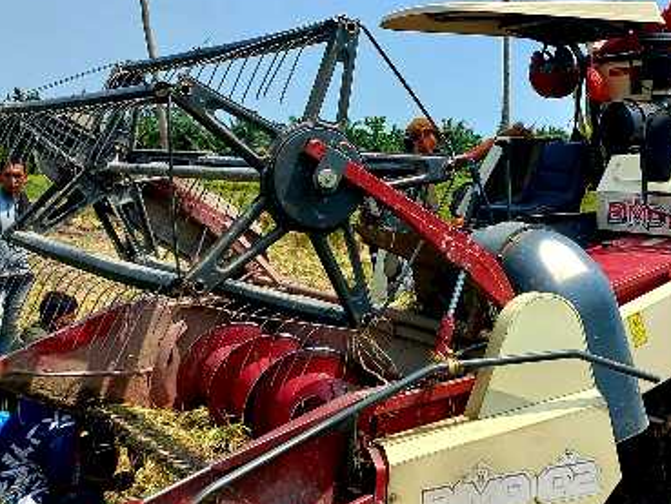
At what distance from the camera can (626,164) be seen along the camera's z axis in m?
5.67

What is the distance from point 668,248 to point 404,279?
1137mm

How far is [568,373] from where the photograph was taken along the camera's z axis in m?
4.33

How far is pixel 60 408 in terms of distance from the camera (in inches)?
226

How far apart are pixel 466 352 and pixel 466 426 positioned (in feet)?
1.42

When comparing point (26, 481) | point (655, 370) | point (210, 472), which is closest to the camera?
point (210, 472)

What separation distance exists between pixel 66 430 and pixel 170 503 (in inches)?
75.4

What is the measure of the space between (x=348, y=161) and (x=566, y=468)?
132cm

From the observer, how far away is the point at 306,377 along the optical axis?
4817mm

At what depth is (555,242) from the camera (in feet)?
14.9

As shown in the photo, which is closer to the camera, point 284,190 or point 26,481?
point 284,190

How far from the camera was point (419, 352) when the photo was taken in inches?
201

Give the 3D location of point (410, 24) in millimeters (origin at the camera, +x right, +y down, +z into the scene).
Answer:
(356, -1083, 5823)

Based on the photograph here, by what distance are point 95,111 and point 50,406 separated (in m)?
1.51

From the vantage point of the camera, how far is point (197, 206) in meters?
6.09

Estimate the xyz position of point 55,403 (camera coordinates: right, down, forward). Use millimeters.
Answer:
(-1277, 692, 5764)

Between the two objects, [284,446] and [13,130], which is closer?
[284,446]

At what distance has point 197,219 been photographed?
6.11m

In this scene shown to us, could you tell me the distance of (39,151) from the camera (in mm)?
5618

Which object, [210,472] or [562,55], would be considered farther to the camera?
[562,55]

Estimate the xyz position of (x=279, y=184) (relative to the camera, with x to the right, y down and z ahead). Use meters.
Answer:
(-0.19, -0.23, 4.17)

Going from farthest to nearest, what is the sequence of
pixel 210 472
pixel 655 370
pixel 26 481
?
1. pixel 26 481
2. pixel 655 370
3. pixel 210 472

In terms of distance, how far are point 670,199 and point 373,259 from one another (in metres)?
1.84
